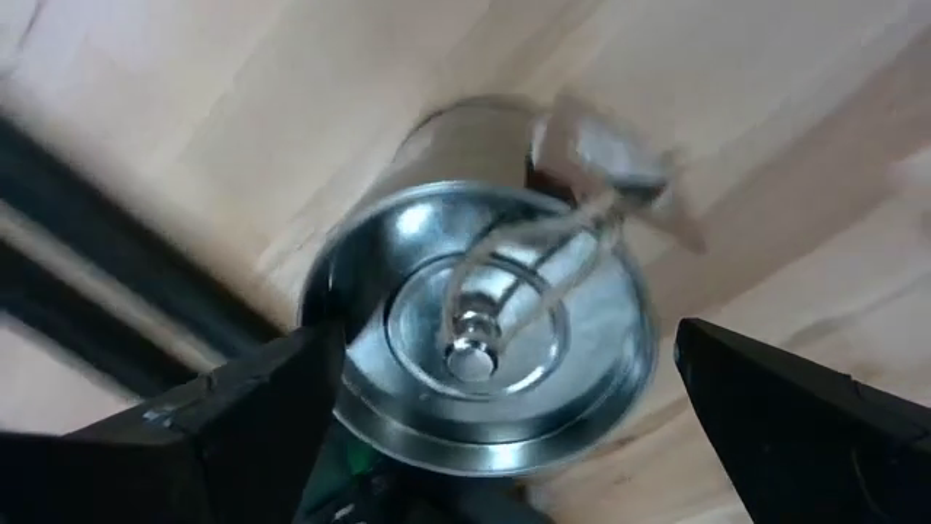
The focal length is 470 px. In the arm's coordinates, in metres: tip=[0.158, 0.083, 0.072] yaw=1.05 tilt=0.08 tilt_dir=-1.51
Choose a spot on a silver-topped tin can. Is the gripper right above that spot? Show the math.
Silver-topped tin can: pixel (480, 350)
Spot straight below the gripper: (512, 348)
Offset right in the picture ≈ -0.007 m
Offset up in the picture ≈ 0.006 m
Picture right, in the arm's axes = (cos(yaw), sin(yaw)) = (cos(1.05), sin(1.05)) = (0.498, 0.867)
Picture up, in the arm's axes = (-sin(yaw), cos(yaw)) = (-0.867, 0.498)
Move = offset right × picture right + offset up × picture up = -0.007 × (0.498, 0.867) + 0.006 × (-0.867, 0.498) = (-0.009, -0.003) m
Goal = tip + move = (0.158, 0.083) + (-0.009, -0.003) = (0.149, 0.080) m
Length of the move = √((-0.009)² + (-0.003)²) = 0.009 m
Lined up (within 0.02 m)? 0.009 < 0.02, so yes
